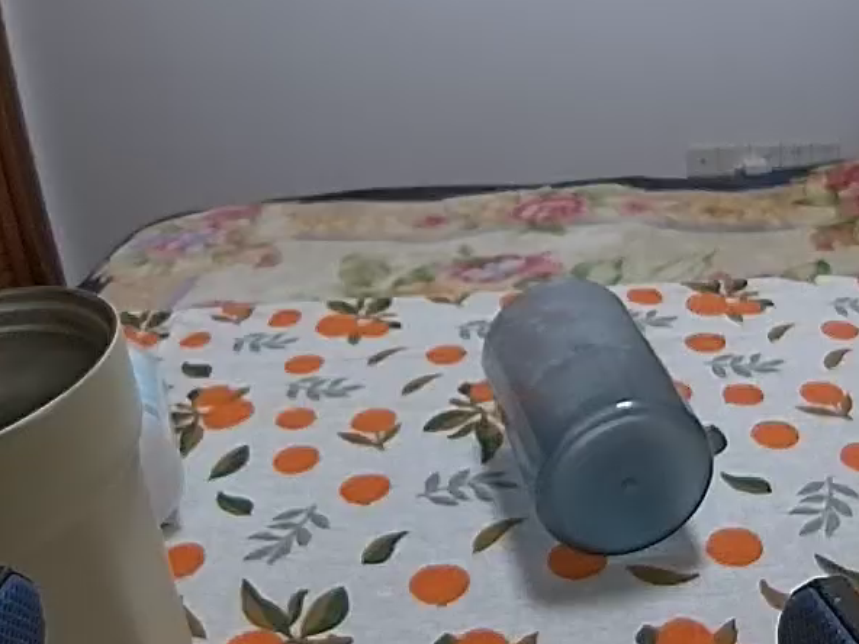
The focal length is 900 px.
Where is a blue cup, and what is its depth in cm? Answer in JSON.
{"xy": [597, 432], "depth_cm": 28.1}
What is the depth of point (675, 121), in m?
2.266
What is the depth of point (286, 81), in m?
2.327
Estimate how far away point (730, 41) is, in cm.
215.1
